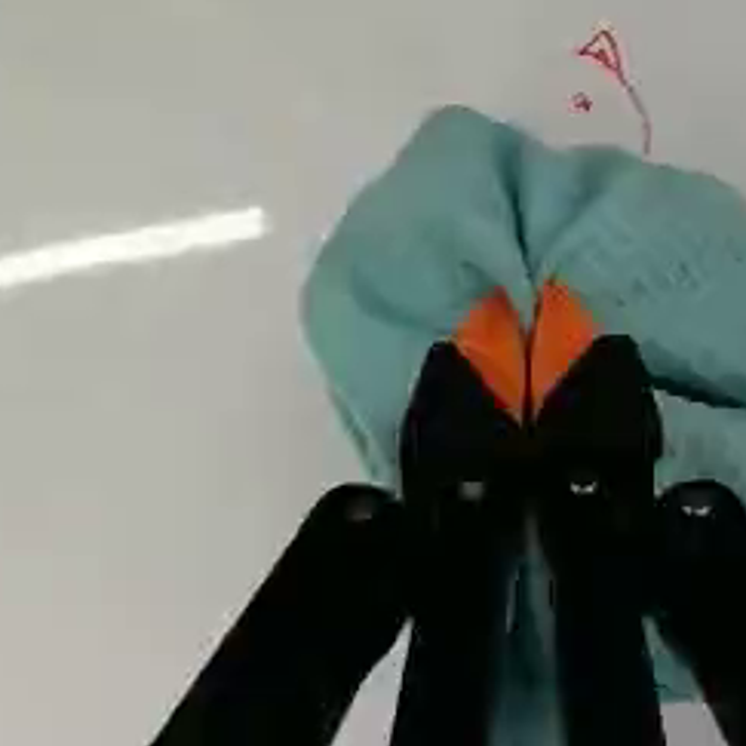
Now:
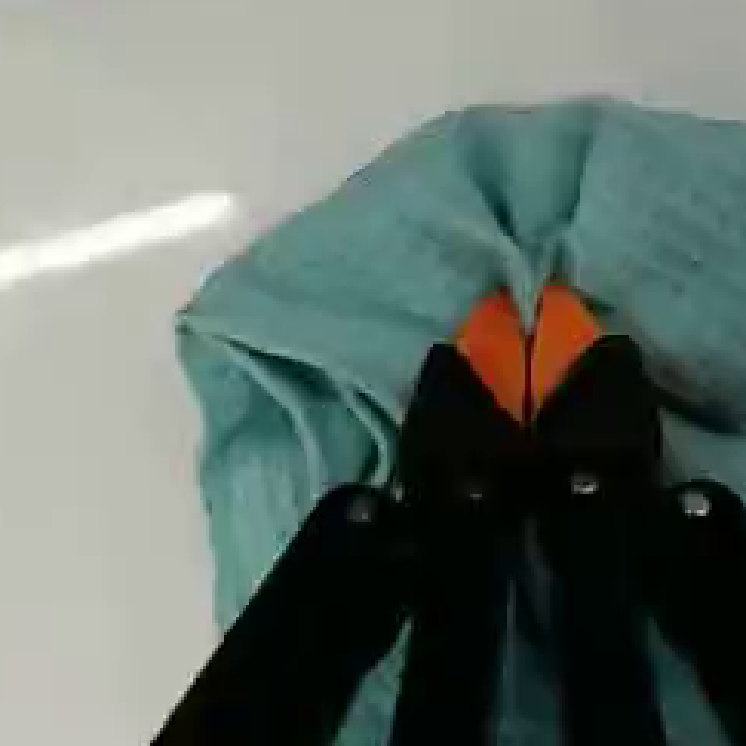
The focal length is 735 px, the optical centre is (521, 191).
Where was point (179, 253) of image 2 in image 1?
[405, 43]
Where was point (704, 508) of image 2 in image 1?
on the gripper
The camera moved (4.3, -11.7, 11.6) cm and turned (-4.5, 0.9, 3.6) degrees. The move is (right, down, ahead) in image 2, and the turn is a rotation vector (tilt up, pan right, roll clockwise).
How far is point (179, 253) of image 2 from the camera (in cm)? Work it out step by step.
Match in image 1: (405, 43)
Lens distortion: small
Without the rotation = (405, 43) rotated by (4.5, -0.9, -3.6) degrees = (380, -10)
Shift in y = -10 - 253 = -263 px
Pixels from centre = -10 - 191 = -201 px
Depth = (focal length * move down - pixels from centre * move ahead) / shift = (735 * (-11.7) - (-201) * 11.6) / (-263) = (-8599.5 - (-2331.6)) / (-263) = -6267.9 / (-263) = 23.8 cm
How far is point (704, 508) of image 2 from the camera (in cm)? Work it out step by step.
Match in image 1: it moves with the camera, so can't triangulate
Depth ~ 12.1 cm
